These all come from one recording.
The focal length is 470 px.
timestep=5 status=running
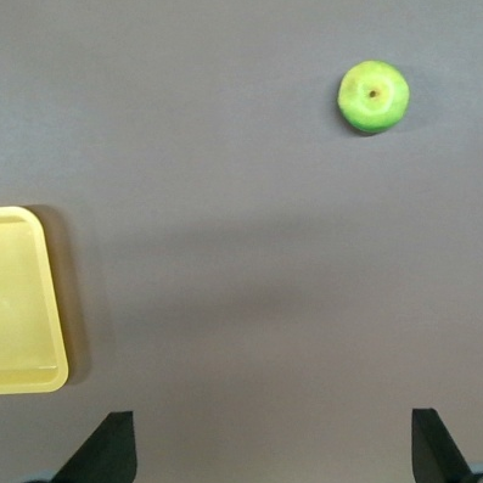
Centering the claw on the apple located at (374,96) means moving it 0.092 meters to the right and 0.184 meters up.
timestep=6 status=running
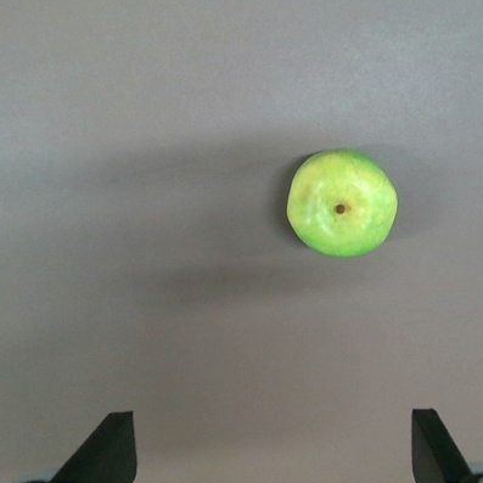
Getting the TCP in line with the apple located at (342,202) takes 0.039 meters to the right and 0.072 meters up.
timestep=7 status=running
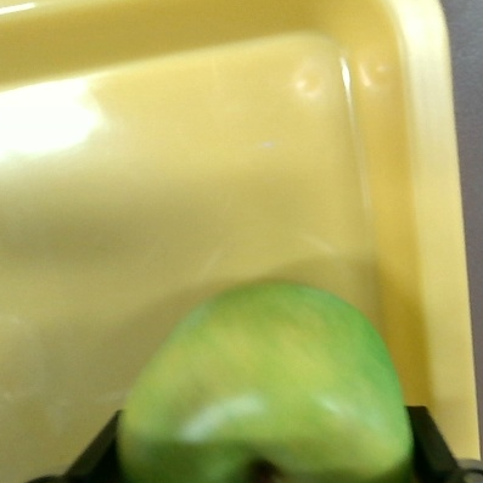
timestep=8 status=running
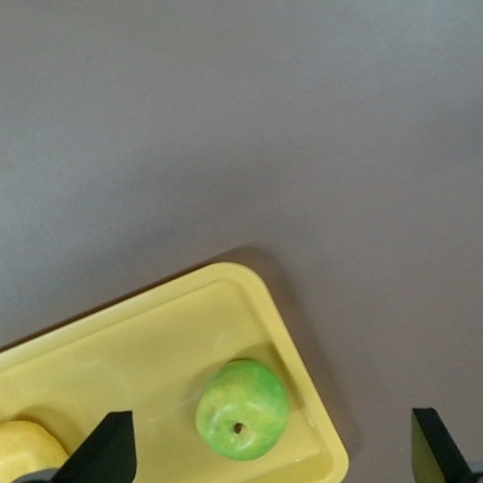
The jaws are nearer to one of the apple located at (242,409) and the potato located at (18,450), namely the apple.
